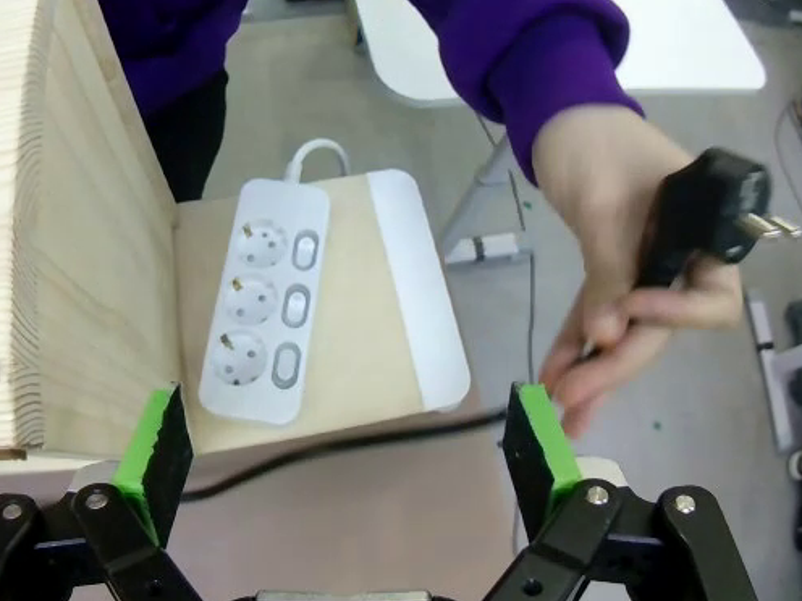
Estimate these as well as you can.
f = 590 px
Which sits further from the lens, the black round plug or the white power strip?
Answer: white power strip
What's the span of the white power strip along its longest direction in cm? Number only.
Answer: 17.3
From this photo, how wide is the white power strip in cm? Number only.
Answer: 6.8
